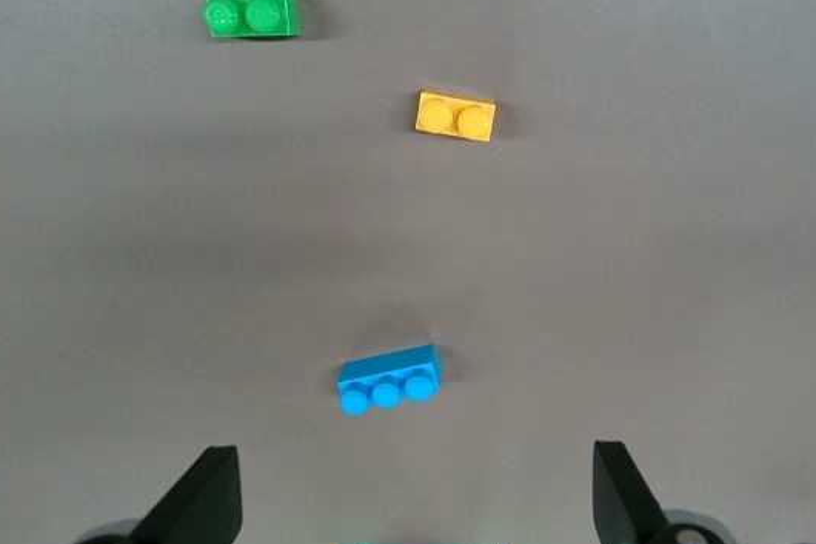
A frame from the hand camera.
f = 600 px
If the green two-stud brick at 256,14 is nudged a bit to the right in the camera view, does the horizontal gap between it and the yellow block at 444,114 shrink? Yes
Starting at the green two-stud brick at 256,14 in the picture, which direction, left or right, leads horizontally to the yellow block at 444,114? Right
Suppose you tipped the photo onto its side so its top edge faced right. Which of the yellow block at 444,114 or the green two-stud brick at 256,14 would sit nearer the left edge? The yellow block
